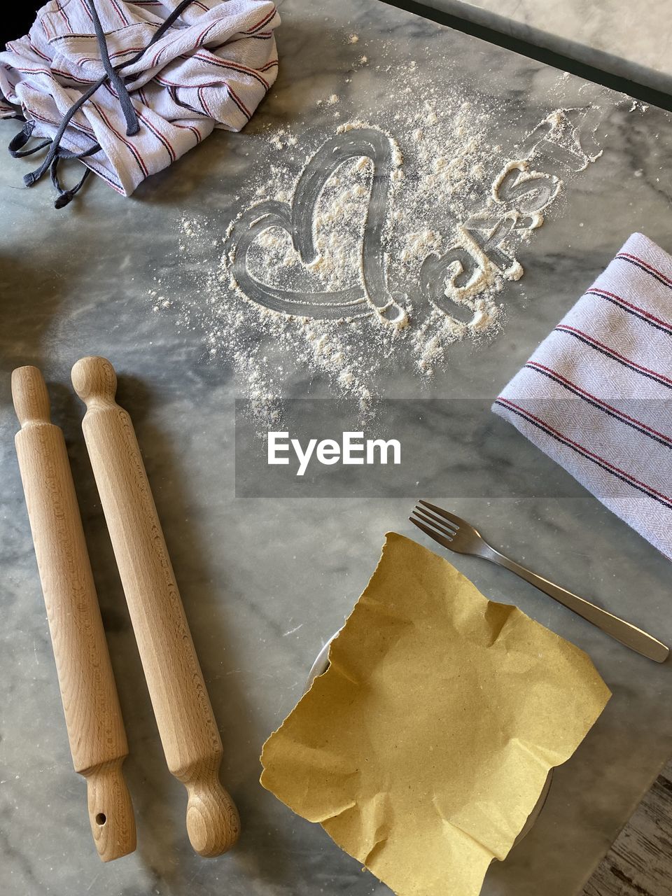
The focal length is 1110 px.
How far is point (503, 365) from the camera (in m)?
0.837
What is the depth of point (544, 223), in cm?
86.0
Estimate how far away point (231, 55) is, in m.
0.938
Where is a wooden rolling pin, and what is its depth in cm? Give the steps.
Pixel: (154, 612)
Endpoints: (89, 358), (218, 852)
Span in the image = √((218 − 89)² + (852 − 358)²) = 511 px
Actual span ≈ 36.8 cm
Depth = focal length × actual span ÷ span in the image = 1110 × 36.8 ÷ 511 = 79.9 cm
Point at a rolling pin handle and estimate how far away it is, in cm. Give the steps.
Pixel: (110, 810)
Endpoints: (104, 762), (117, 857)
Span in the image = √((117 − 104)² + (857 − 762)²) = 96 px
Actual span ≈ 6.7 cm
Depth = focal length × actual span ÷ span in the image = 1110 × 6.7 ÷ 96 = 77.5 cm
